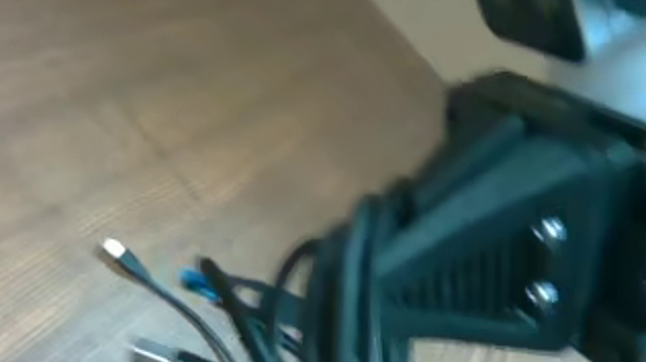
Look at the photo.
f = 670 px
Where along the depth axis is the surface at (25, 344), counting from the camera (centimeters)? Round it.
Around 31 centimeters.

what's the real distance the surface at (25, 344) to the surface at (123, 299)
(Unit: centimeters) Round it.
Around 6 centimeters.

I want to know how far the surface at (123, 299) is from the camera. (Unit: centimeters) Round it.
Around 36 centimeters.

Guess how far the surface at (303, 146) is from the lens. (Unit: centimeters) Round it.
Around 56 centimeters.

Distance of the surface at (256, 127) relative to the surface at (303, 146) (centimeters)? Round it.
Around 5 centimeters.

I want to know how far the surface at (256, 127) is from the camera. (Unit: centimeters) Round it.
Around 53 centimeters.

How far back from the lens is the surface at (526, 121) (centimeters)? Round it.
Around 19 centimeters.

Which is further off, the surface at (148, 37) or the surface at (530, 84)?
The surface at (148, 37).

